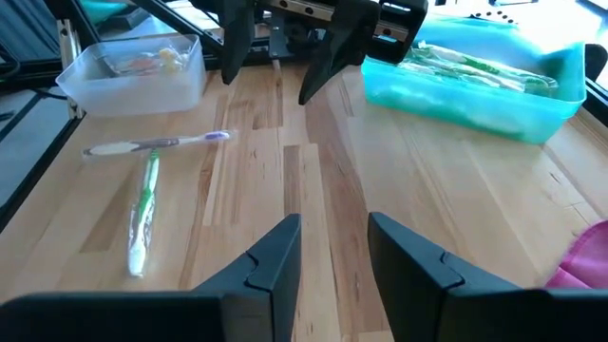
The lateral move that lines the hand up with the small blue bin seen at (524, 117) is 23cm to the right.
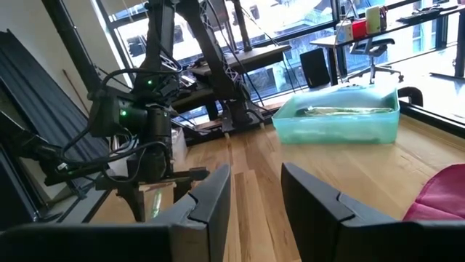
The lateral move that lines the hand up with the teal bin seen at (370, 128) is 25cm to the right.
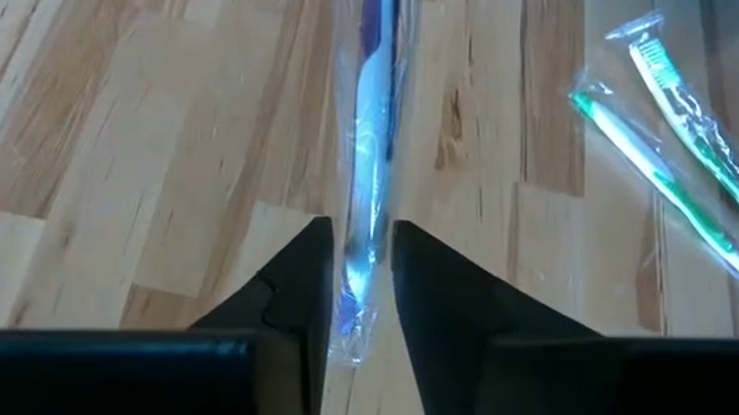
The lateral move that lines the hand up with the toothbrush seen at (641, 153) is 17cm to the right.
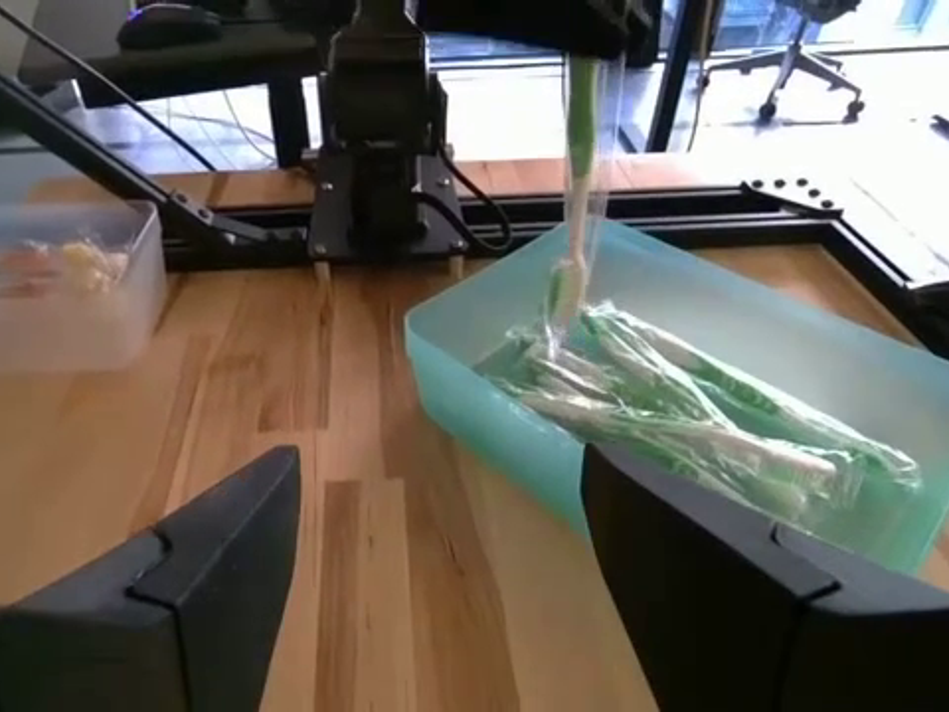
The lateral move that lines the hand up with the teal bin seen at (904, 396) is 26cm to the right.
